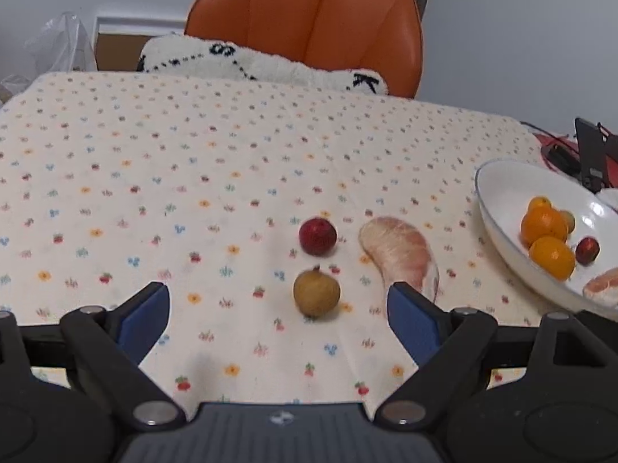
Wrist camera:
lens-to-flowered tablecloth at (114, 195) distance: 28.6cm
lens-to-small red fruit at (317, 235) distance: 26.8cm
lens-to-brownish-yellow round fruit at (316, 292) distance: 22.3cm
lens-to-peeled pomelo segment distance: 26.5cm
